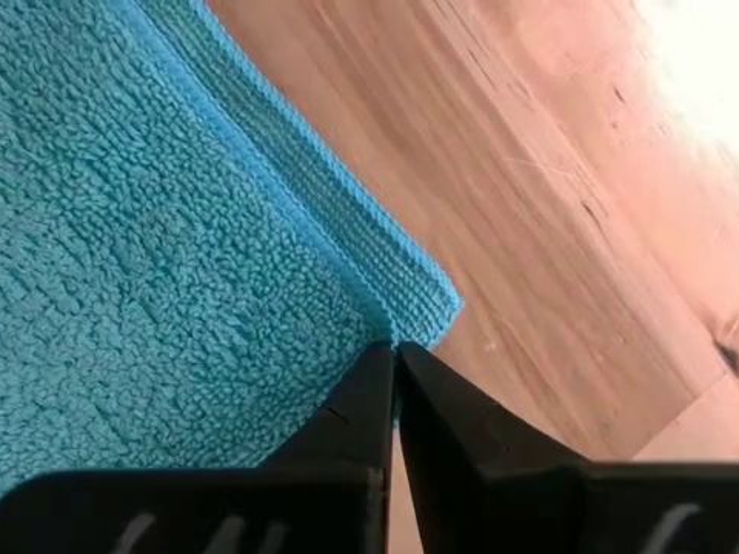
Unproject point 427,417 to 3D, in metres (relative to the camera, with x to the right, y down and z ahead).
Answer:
(0.009, 0.022, 0.077)

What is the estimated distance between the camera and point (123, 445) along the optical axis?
0.367ft

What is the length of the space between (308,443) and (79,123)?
3.67 inches

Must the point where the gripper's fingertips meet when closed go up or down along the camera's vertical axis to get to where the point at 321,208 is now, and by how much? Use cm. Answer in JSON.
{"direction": "up", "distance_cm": 3.6}

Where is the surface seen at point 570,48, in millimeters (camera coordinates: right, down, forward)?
(54, -61, 136)

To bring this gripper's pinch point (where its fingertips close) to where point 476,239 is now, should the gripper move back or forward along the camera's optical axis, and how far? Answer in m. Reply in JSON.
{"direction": "forward", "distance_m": 0.020}

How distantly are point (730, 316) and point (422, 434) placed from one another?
0.367 ft

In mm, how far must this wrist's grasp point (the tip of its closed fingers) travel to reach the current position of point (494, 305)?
35

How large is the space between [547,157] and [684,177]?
0.041m

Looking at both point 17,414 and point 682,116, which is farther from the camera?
point 682,116

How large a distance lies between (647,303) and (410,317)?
2.64 inches

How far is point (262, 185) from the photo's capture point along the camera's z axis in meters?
0.118

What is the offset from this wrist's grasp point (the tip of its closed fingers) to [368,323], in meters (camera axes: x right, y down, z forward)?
(-0.007, -0.008, 0.012)

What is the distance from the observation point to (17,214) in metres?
0.108

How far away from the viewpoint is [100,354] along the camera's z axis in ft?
0.364

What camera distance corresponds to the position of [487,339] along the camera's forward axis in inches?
5.07

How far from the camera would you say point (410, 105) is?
0.127 meters

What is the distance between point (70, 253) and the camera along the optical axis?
0.109 metres

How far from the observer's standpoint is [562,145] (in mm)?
134

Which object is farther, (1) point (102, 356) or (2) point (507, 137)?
(2) point (507, 137)

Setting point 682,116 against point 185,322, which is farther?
point 682,116

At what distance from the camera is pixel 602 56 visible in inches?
5.42

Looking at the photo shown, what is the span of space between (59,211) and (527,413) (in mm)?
123

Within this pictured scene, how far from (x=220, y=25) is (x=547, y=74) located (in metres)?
0.085

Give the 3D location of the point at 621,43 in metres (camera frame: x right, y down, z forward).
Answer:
(0.069, -0.064, 0.139)
